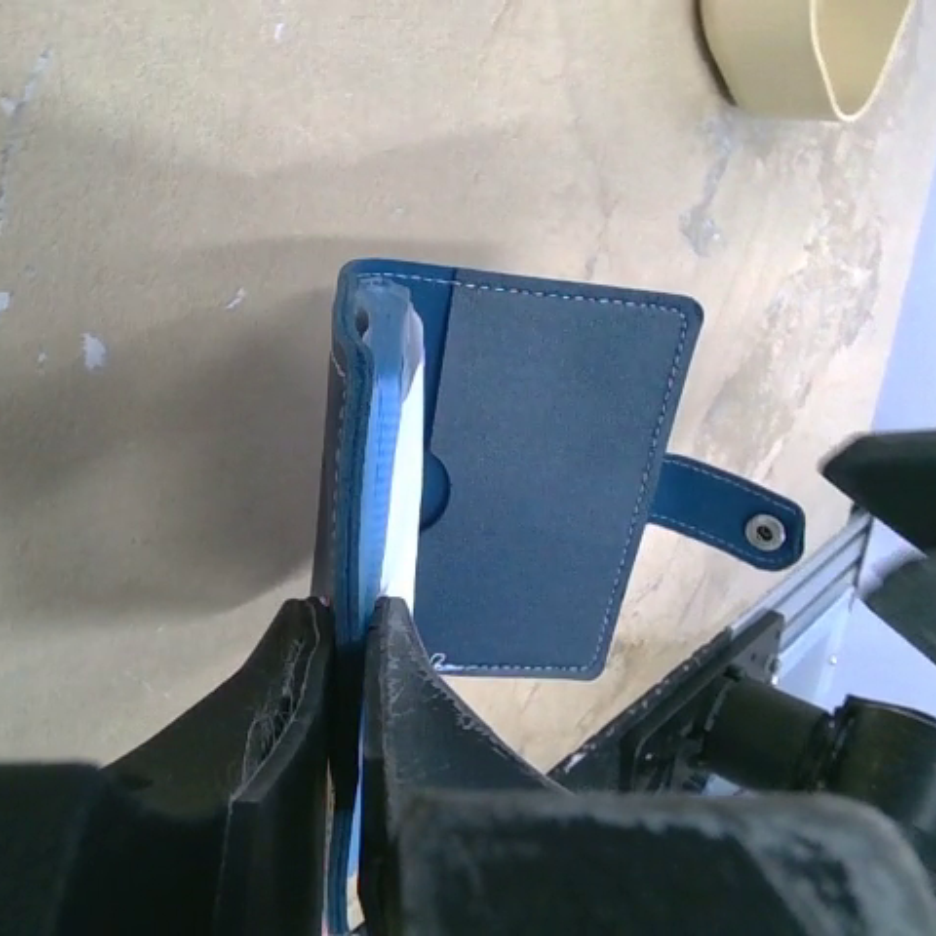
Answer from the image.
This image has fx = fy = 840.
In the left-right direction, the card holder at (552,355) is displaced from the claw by 43 millimetres to the right.
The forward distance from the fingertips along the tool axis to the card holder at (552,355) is 64 millimetres.
